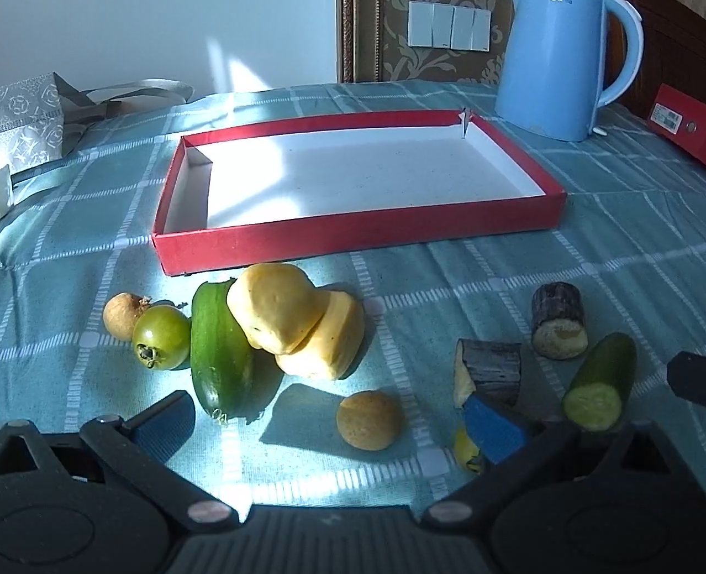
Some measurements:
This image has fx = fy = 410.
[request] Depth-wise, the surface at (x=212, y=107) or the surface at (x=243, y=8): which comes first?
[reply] The surface at (x=212, y=107).
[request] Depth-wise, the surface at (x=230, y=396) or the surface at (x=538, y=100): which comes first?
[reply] The surface at (x=230, y=396).
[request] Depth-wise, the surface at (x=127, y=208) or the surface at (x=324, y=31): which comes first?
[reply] The surface at (x=127, y=208).
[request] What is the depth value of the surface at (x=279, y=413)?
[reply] 19.3 centimetres.
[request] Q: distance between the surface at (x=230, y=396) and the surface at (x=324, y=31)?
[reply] 72.1 centimetres.
